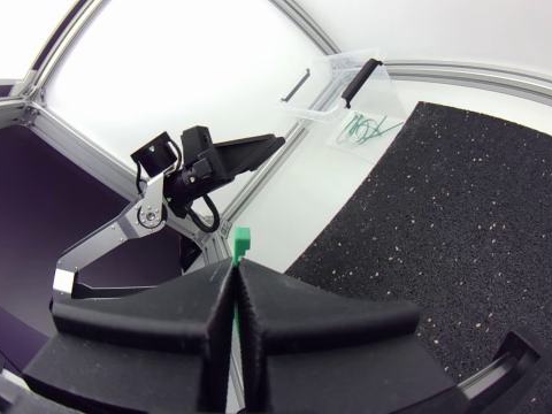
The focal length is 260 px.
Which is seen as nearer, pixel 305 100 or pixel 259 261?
pixel 259 261

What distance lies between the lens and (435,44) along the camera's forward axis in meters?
0.423

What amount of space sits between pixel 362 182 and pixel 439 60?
358mm

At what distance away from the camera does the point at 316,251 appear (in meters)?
0.500

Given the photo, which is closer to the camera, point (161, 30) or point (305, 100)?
point (161, 30)

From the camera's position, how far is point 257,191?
0.828m

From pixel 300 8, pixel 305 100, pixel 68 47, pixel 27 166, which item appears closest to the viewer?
pixel 68 47

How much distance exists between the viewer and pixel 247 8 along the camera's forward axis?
614 millimetres

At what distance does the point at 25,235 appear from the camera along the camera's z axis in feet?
2.967

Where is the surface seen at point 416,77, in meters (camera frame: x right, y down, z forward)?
(0.362, -0.308, 0.523)

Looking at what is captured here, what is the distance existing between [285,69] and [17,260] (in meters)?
1.492

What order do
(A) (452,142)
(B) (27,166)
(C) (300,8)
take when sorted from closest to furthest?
1. (A) (452,142)
2. (C) (300,8)
3. (B) (27,166)

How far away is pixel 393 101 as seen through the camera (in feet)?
1.599

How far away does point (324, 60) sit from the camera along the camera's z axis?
579 millimetres

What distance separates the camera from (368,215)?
45.5 centimetres

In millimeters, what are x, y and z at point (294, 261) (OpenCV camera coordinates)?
(40, 111, 527)

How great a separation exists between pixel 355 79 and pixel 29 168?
1.754 meters

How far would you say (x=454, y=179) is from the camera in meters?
0.349

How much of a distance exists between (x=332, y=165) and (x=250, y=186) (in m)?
0.293

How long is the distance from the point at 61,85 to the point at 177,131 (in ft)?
1.322

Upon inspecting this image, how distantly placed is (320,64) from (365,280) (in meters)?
0.533

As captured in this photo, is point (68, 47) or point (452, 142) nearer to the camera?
point (452, 142)

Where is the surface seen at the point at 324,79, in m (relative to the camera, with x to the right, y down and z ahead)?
(0.174, -0.417, 0.789)
